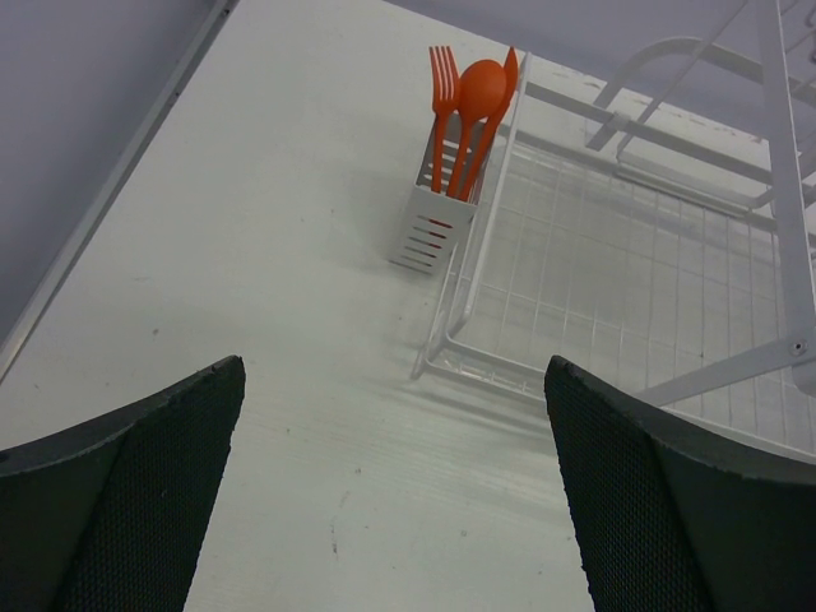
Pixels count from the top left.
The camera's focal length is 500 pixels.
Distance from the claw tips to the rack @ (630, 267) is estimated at 43.1 cm.
